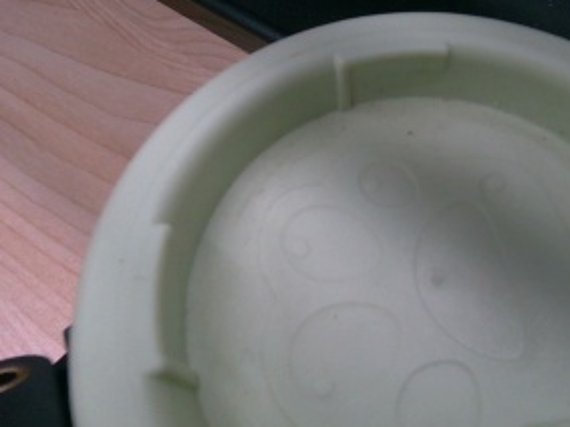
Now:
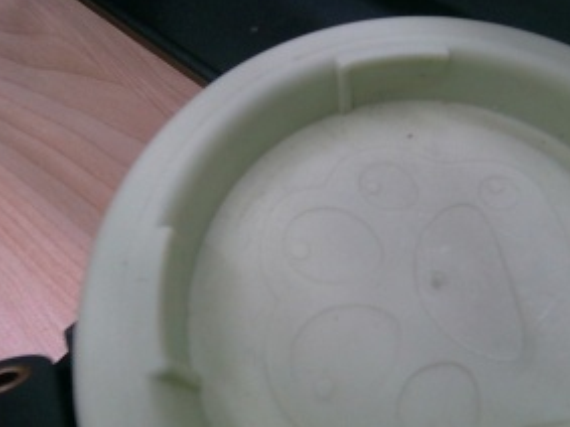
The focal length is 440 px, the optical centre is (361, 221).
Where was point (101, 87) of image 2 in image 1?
[51, 13]
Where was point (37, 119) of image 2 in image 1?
out of view
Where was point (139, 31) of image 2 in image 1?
out of view
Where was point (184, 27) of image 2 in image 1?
out of view
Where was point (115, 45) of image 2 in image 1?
out of view
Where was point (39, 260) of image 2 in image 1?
out of view
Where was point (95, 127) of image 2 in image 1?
[41, 55]
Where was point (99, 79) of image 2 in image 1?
[49, 5]
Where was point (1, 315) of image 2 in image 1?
out of view
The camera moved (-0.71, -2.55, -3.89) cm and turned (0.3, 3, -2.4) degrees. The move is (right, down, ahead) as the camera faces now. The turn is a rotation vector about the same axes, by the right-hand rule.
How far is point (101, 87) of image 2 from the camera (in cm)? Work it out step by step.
Match in image 1: (51, 13)
Lens distortion: small
Corrected for the turn = (51, 13) rotated by (-0.3, -3, 2.4) degrees = (26, -6)
Parallax in y = -6 - 87 = -93 px
Pixels from centre = -6 - 221 = -227 px
Depth = (focal length × move down - pixels from centre × move ahead) / parallax = (440 × (-2.55) - (-227) × (-3.89)) / (-93) = (-1122 - 883.03) / (-93) = -2005.03 / (-93) = 21.6 cm
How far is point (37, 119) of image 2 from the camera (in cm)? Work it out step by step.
Match in image 1: out of view, so can't triangulate
Depth ≈ 20.1 cm
